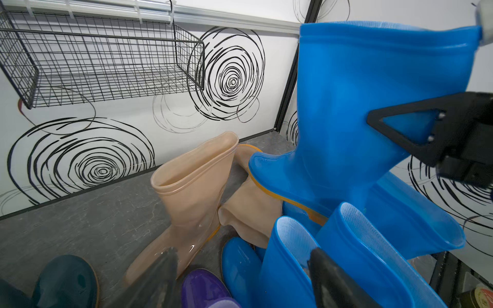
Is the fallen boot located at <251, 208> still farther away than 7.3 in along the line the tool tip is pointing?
Yep
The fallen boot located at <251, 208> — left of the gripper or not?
Nope
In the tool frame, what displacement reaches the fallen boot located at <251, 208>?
Right by 0.6 in, then down by 8.7 in, then forward by 10.7 in
